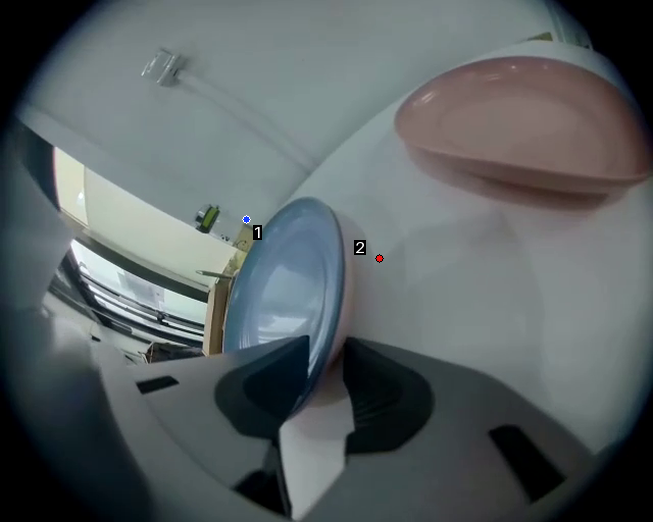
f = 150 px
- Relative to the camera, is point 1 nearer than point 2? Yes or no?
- No
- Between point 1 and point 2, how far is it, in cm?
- 45.7 centimetres
